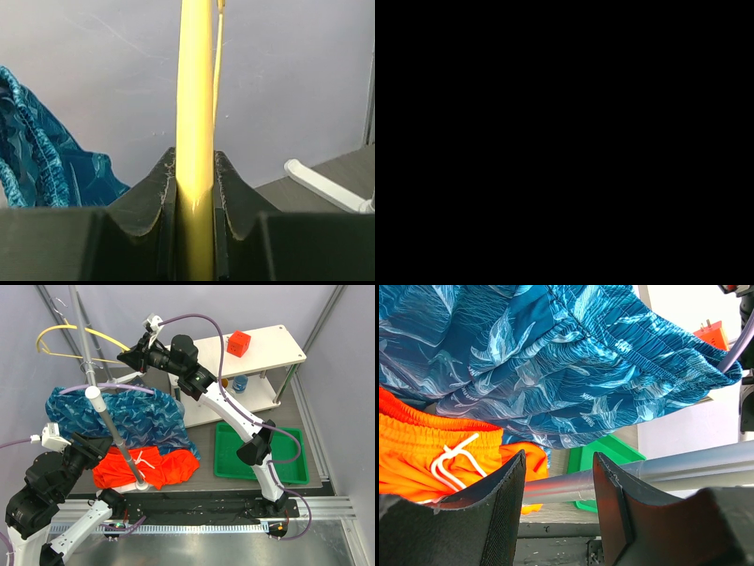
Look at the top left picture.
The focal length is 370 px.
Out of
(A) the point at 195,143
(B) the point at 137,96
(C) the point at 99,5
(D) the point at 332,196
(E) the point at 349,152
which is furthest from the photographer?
(E) the point at 349,152

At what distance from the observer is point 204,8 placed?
129 mm

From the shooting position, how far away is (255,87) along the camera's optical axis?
62.8cm

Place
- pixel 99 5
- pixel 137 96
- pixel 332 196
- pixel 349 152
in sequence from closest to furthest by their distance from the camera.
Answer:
pixel 99 5
pixel 137 96
pixel 332 196
pixel 349 152

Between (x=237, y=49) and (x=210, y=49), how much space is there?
1.545 ft

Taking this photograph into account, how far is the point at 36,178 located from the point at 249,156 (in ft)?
1.680

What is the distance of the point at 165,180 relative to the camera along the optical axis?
10.9 centimetres

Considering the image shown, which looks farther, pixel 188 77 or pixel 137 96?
pixel 137 96

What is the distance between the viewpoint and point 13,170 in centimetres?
25.2

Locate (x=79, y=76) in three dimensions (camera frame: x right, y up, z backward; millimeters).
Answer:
(-159, 95, -541)

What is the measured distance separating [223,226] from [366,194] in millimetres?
660

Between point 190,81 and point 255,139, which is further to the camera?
point 255,139

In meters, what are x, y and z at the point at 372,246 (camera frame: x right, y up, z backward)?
(0.016, -0.009, -0.032)

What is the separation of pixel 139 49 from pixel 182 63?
1.432ft

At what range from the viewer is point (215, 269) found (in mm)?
94

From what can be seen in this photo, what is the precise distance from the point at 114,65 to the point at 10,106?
296 mm

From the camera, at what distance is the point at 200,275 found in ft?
0.310

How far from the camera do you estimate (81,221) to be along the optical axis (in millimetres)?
35

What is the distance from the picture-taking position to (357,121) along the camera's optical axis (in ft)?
2.425

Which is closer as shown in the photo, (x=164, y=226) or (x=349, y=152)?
(x=164, y=226)

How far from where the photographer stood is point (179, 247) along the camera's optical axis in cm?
9.9

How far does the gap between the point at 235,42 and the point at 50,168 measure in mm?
394

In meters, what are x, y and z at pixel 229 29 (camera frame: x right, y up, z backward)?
(0.064, 0.170, -0.550)
